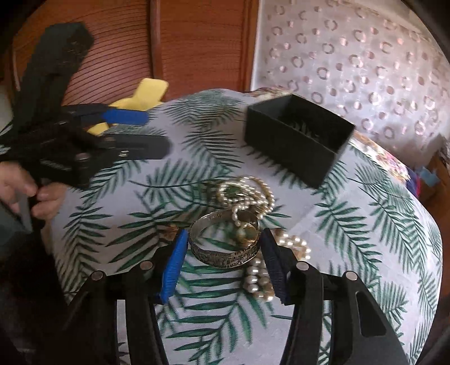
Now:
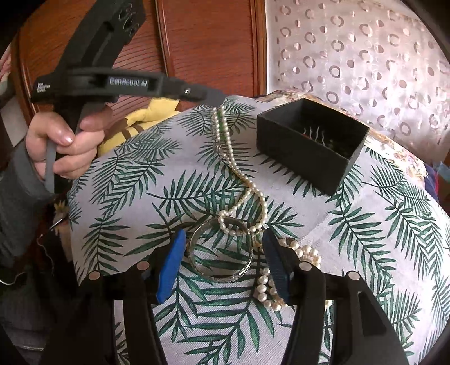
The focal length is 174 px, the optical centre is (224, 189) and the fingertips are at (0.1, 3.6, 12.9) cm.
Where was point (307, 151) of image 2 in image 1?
[296, 144]
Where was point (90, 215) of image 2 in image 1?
[70, 204]
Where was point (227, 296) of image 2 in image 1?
[215, 287]
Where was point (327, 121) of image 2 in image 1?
[315, 117]
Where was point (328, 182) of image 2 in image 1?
[315, 175]
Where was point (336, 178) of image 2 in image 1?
[323, 171]
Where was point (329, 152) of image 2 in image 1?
[317, 145]
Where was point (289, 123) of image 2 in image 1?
[278, 117]
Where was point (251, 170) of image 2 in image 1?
[238, 160]
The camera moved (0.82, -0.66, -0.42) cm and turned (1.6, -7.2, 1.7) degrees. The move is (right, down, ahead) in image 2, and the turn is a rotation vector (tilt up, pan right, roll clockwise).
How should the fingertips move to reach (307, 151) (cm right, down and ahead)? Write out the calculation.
In image 1: (296, 144)
Lens distortion: too large to triangulate
Estimated depth ≈ 17.1 cm
Right of the camera ≈ 9.2 cm
Down from the camera ≈ -4.2 cm
From the fingertips = (right, down, depth) - fingertips = (9.2, -4.2, 17.1) - (0.1, 3.6, 12.9) = (9.1, -7.8, 4.2) cm
Would the fingertips close on that exact spot? no
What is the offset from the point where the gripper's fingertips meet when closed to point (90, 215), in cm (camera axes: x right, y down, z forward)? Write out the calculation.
In image 1: (70, 204)
Lens distortion: too large to triangulate
Estimated depth ≈ 19.2 cm
Right of the camera ≈ -19.1 cm
Down from the camera ≈ 3.8 cm
From the fingertips = (right, down, depth) - fingertips = (-19.1, 3.8, 19.2) - (0.1, 3.6, 12.9) = (-19.2, 0.2, 6.3) cm
Would the fingertips close on that exact spot? no
